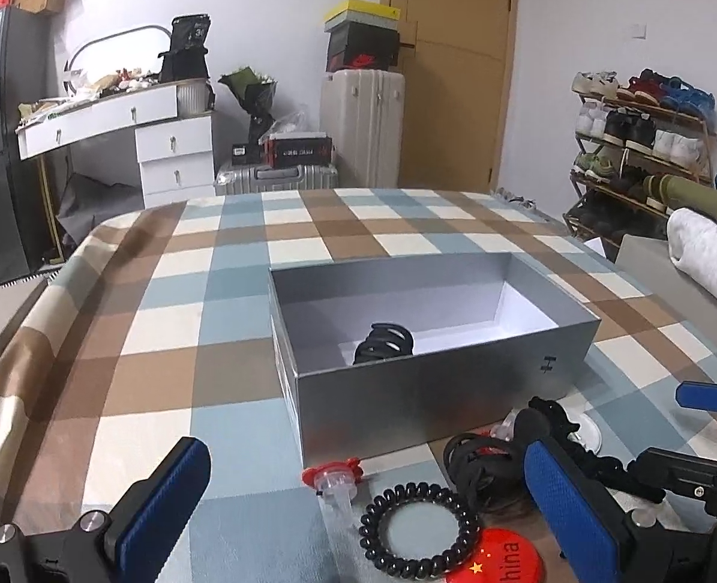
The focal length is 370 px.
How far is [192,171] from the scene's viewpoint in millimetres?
1448

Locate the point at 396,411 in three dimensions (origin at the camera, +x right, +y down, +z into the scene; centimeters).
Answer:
(1.7, 5.4, 16.0)

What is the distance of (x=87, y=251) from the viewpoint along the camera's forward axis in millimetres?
316

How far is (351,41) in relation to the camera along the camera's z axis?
1.403m

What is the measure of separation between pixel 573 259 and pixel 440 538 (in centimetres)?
44.7

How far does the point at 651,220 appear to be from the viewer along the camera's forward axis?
124.3 centimetres

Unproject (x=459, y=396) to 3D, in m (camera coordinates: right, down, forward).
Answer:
(0.049, 0.050, 0.170)

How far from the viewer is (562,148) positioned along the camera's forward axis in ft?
5.800

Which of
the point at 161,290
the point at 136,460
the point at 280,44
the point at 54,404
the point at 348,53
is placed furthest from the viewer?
the point at 280,44

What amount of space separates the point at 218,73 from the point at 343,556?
206.1 centimetres

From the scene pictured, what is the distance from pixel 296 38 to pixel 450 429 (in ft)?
6.724

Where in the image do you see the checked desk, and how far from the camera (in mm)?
(138, 347), 242 mm

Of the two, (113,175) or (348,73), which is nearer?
(348,73)

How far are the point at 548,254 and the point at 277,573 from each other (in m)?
0.484

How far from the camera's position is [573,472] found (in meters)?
0.077

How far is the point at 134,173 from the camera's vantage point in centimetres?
170.2

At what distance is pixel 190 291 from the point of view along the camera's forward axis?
318 mm

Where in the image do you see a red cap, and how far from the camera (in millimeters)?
(332,480), 147 millimeters

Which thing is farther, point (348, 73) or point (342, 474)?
point (348, 73)
